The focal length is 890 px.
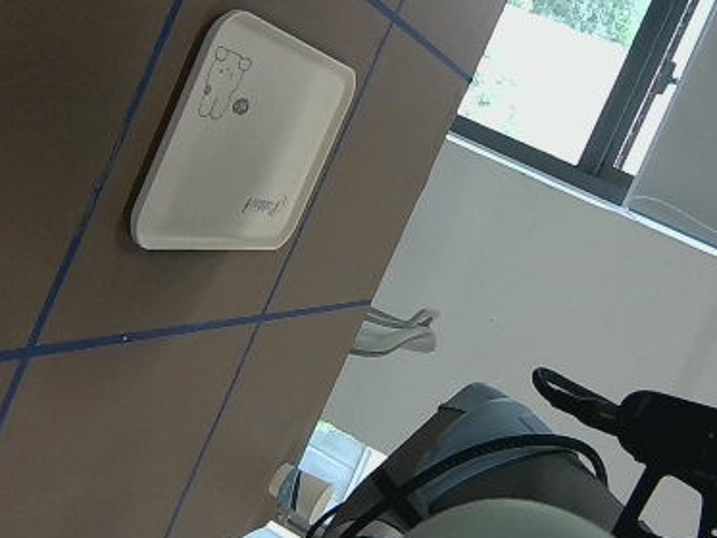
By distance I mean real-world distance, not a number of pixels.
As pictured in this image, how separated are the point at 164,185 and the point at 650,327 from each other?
1.883 meters

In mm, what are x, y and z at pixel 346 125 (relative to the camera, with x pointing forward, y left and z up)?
(1066, 14, 172)

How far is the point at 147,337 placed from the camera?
0.892 meters

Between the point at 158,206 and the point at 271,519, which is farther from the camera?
the point at 271,519

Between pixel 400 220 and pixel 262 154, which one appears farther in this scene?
pixel 400 220

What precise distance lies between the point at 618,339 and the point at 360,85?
1.608 m

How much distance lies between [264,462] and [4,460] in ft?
2.032

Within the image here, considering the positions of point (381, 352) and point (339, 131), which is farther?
point (381, 352)

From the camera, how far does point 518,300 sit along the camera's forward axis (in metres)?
2.538

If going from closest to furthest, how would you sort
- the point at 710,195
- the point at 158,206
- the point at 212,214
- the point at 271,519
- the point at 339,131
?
the point at 158,206
the point at 212,214
the point at 339,131
the point at 271,519
the point at 710,195

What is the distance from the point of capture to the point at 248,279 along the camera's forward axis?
103.0 cm

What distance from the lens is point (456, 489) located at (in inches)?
17.89

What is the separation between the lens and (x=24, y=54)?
0.584m

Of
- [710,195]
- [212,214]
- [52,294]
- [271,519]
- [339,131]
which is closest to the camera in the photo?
[52,294]

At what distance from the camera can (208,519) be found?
1274mm

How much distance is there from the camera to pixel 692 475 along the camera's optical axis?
13.28 inches

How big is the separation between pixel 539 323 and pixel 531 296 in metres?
0.079

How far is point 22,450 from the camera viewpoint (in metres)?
0.799

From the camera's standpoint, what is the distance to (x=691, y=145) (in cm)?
239.9

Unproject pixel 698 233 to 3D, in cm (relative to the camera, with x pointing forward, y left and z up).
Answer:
(239.0, -93.8, 9.6)

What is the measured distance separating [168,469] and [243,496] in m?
0.296

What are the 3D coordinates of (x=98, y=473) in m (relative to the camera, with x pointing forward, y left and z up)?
(0.936, 0.257, -0.204)

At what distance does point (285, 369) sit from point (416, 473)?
79.9 cm
